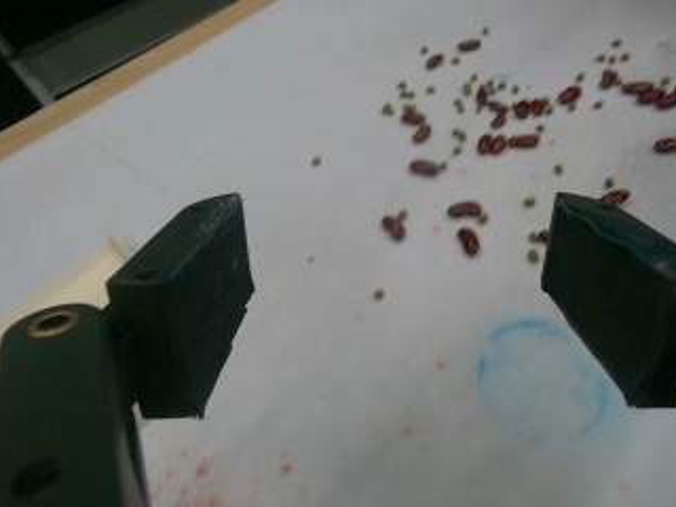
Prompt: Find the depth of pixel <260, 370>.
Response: 195 mm

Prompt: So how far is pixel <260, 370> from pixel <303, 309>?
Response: 33 mm

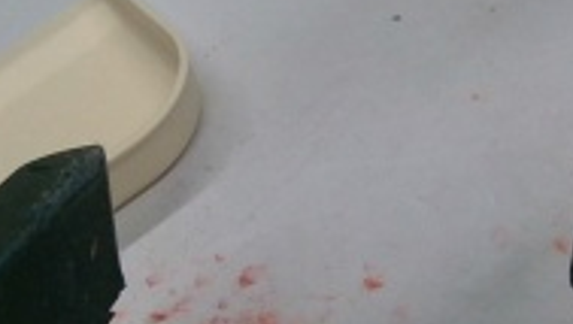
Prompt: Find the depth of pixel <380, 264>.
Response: 161 mm

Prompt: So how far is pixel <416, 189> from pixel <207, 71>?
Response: 86 mm

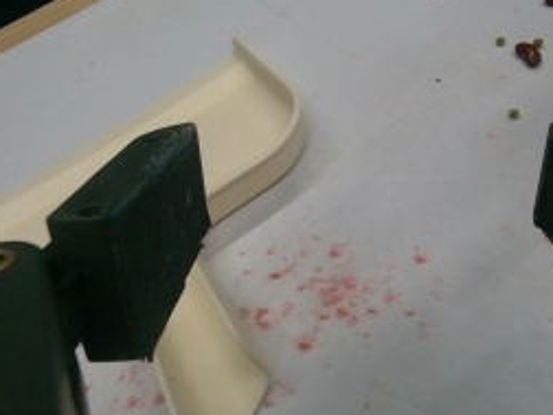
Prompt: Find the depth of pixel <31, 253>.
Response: 79 mm

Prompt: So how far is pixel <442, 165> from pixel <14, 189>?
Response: 212 mm

